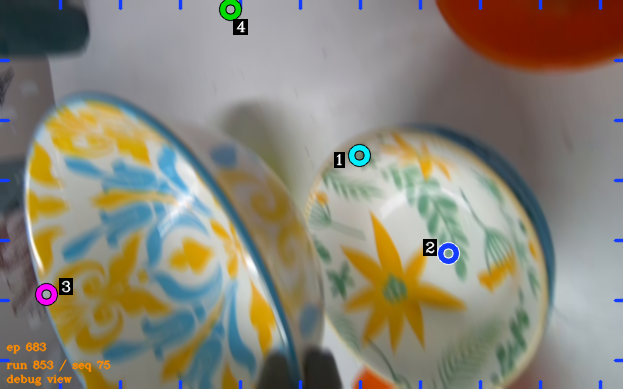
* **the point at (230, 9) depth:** 13.5 inches
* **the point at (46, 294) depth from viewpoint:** 6.0 inches
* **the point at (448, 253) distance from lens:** 8.8 inches
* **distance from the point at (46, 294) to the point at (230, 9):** 10.8 inches
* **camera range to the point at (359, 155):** 8.0 inches
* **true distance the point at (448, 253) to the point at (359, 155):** 2.9 inches
